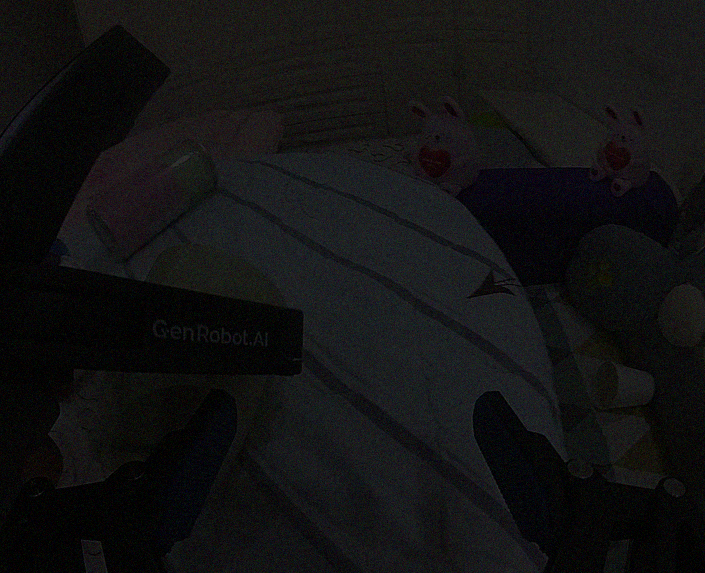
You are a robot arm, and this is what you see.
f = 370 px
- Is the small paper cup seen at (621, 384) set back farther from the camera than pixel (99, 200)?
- yes
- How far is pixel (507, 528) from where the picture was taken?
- 11.9 centimetres
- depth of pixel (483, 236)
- 26.4 centimetres
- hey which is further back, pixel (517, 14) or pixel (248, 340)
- pixel (517, 14)
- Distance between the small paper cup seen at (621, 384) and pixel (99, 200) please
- 66.9 centimetres
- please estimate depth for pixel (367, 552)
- 11.9 centimetres
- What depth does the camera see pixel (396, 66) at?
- 161.8 centimetres
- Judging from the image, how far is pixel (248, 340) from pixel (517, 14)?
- 206.7 centimetres
